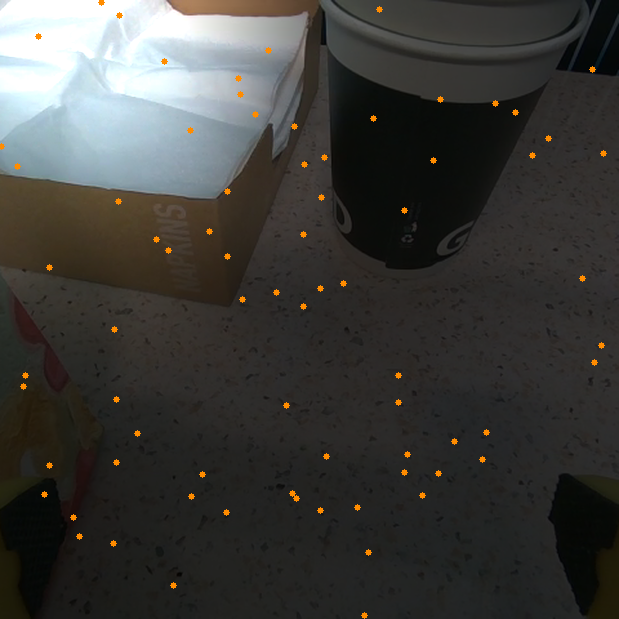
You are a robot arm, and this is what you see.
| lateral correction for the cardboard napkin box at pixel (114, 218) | left |
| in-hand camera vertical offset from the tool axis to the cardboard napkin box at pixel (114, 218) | up by 19 mm |
